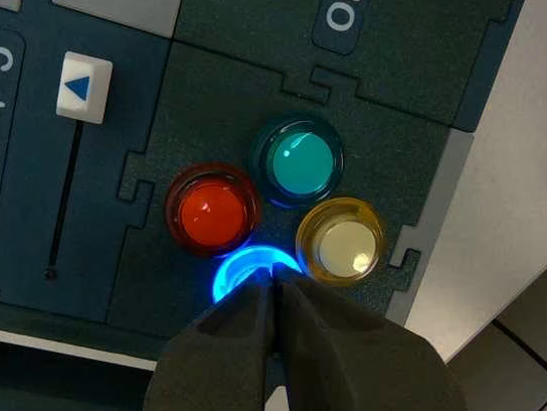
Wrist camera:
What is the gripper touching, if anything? It seems to be touching the glowing blue button.
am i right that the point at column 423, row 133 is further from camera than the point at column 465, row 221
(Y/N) N.
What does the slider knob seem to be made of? White plastic
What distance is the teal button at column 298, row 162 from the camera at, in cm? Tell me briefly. Its depth is about 14.3 centimeters.
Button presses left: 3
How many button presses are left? There are 3 button presses left.
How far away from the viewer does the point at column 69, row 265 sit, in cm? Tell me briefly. 14.4 centimeters.
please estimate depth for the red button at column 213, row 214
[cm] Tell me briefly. Estimated at 14.1 centimeters.
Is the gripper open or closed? The gripper is closed.
